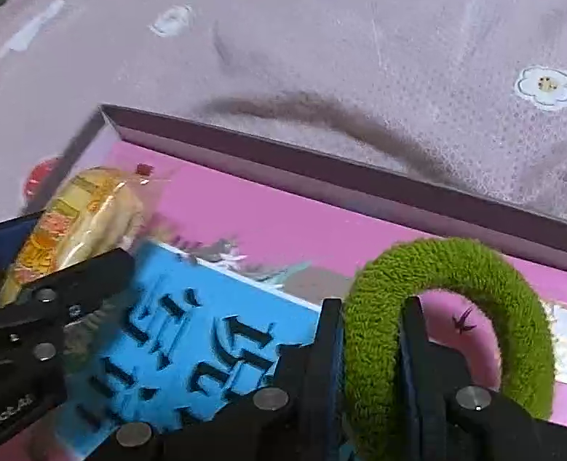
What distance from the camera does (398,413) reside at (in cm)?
9.8

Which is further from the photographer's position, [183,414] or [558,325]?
[183,414]

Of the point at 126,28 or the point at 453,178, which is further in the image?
the point at 126,28

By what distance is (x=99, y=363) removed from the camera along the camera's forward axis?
0.651ft

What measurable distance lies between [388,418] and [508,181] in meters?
0.132

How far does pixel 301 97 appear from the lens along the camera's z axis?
231 millimetres

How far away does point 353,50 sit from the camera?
0.247m

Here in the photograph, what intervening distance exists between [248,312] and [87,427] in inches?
3.92

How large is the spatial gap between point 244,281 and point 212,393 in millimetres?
52

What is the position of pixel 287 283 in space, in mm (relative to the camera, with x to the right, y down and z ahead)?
(1, 23, 194)

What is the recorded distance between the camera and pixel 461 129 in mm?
202

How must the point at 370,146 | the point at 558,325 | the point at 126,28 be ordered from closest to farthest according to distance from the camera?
the point at 558,325, the point at 370,146, the point at 126,28

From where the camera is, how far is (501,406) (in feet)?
0.230

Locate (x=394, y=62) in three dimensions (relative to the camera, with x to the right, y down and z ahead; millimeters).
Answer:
(60, -95, 234)

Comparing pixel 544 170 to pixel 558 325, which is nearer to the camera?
pixel 558 325

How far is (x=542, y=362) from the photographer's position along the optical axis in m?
0.093

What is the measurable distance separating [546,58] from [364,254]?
0.526 ft

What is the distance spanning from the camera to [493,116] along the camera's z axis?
200 mm

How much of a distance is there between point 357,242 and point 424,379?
0.377 feet

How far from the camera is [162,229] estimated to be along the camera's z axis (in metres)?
0.226

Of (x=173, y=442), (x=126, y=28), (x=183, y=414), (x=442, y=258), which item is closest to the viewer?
(x=173, y=442)

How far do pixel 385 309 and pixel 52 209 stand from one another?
145 millimetres

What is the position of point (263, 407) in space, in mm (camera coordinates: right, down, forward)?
(-5, 32, 78)
